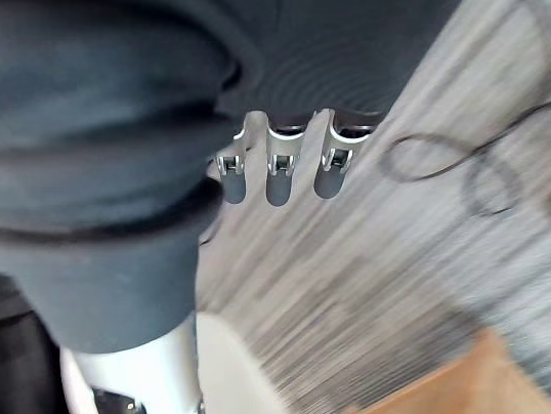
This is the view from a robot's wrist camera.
camera to the spot at pixel (x=136, y=108) distance pls
Use inches. Just the number. 1.8
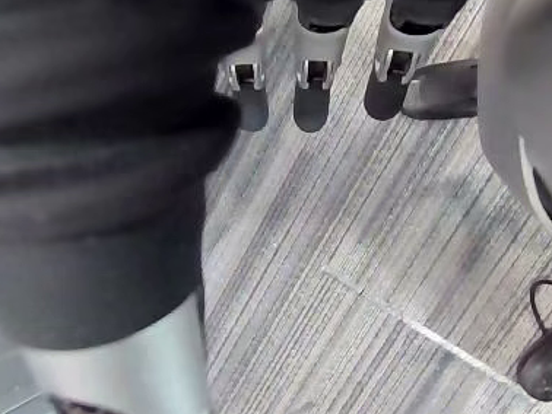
camera to the spot at pixel (x=317, y=331) distance pls
Use inches. Just the number. 24.8
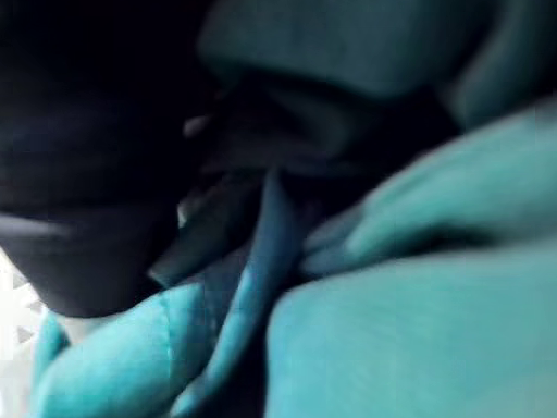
camera to the spot at pixel (x=418, y=388) distance pls
Use inches. Just the number. 1.5
